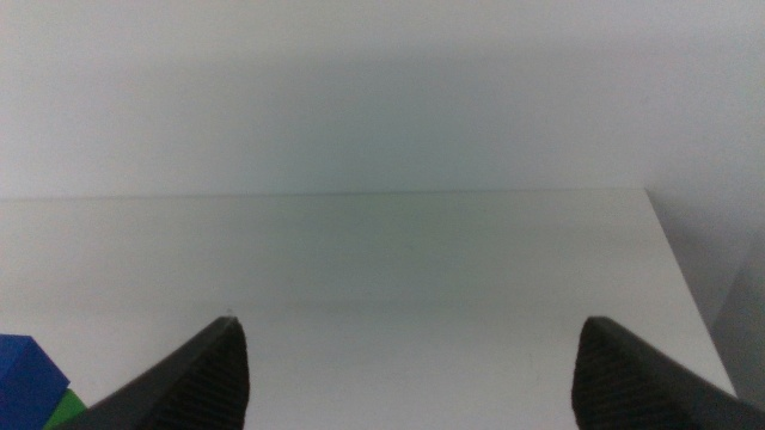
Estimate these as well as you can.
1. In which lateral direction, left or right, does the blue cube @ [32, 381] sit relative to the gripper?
The answer is left.
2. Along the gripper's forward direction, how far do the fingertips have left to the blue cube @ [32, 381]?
Approx. 18.4 centimeters.
